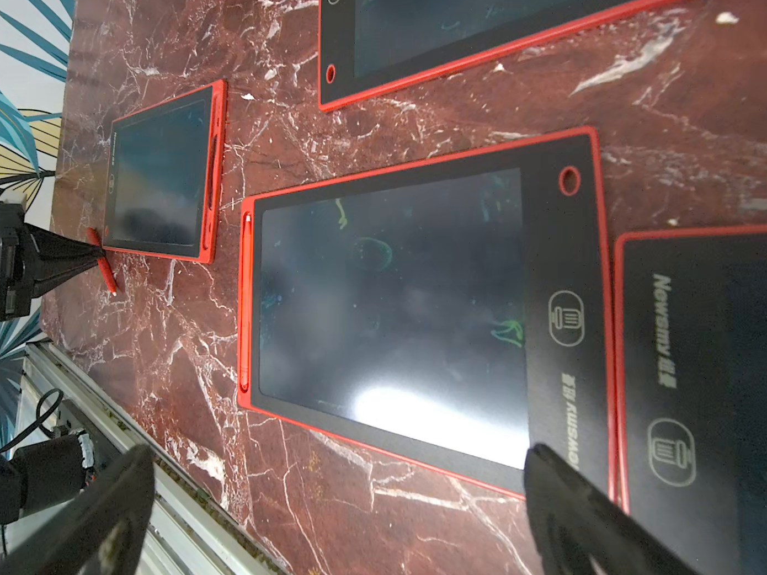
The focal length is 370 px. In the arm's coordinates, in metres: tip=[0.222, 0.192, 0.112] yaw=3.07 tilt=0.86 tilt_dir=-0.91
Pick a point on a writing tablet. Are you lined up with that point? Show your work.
Writing tablet: at (747, 305)
Going straight down, the gripper lands at: (467, 394)
Gap right in the picture ≈ 0.093 m
Gap up in the picture ≈ 0.038 m
Picture right, in the arm's axes = (cos(yaw), sin(yaw)) = (cos(3.07), sin(3.07)) = (-0.997, 0.072)
Picture up, in the arm's axes = (-sin(yaw), cos(yaw)) = (-0.072, -0.997)
Move = gap right * picture right + gap up * picture up = 0.093 * (-0.997, 0.072) + 0.038 * (-0.072, -0.997) = (-0.095, -0.031) m
Target = tip + move = (0.222, 0.192) + (-0.095, -0.031) = (0.127, 0.161) m
Distance to move = sqrt((-0.095)^2 + (-0.031)^2) = 0.100 m
Lined up (within 0.02 m)? 0.100 >= 0.02, so no
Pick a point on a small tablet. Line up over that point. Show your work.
Small tablet: at (166, 144)
Going straight down, the gripper lands at: (467, 394)
Gap right in the picture ≈ -0.279 m
Gap up in the picture ≈ 0.180 m
Picture right, in the arm's axes = (cos(yaw), sin(yaw)) = (cos(3.07), sin(3.07)) = (-0.997, 0.072)
Picture up, in the arm's axes = (-sin(yaw), cos(yaw)) = (-0.072, -0.997)
Move = gap right * picture right + gap up * picture up = -0.279 * (-0.997, 0.072) + 0.180 * (-0.072, -0.997) = (0.265, -0.200) m
Target = tip + move = (0.222, 0.192) + (0.265, -0.200) = (0.487, -0.008) m
Distance to move = sqrt(0.265^2 + (-0.200)^2) = 0.332 m
Lined up before moving (within 0.02 m)? 0.332 >= 0.02, so no
